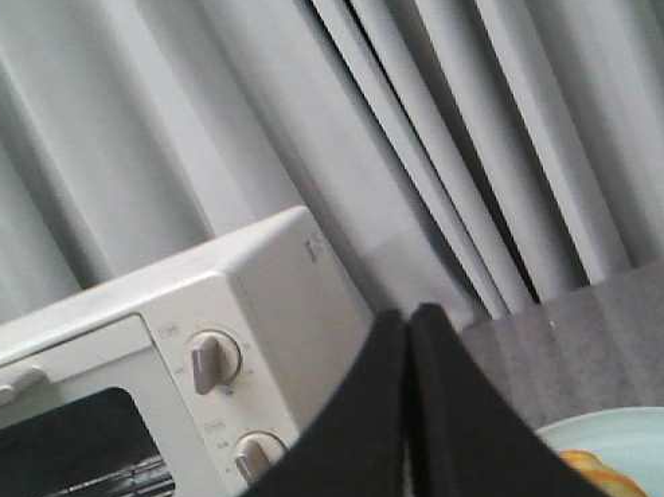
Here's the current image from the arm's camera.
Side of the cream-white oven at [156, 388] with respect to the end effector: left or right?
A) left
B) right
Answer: A
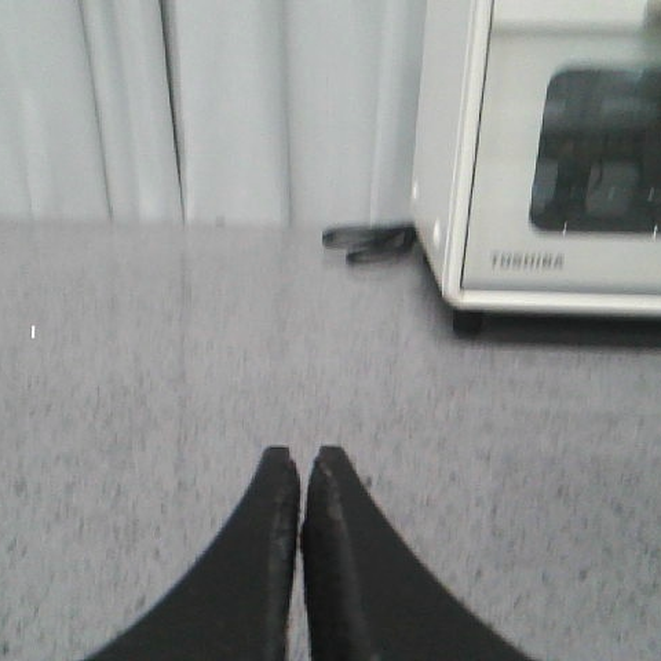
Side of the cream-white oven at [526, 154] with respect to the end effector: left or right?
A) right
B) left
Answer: A
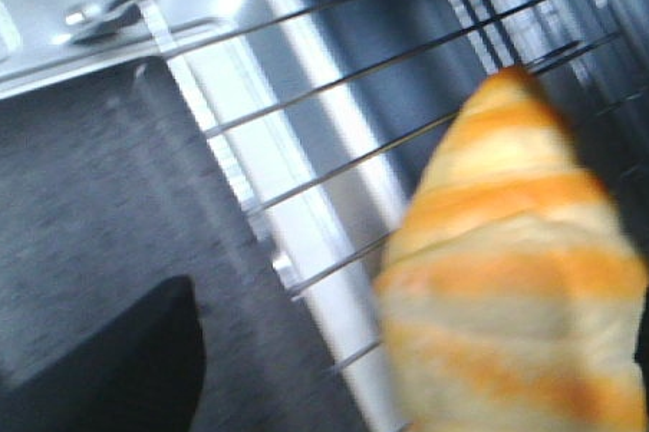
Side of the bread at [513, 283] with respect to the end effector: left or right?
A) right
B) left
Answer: A
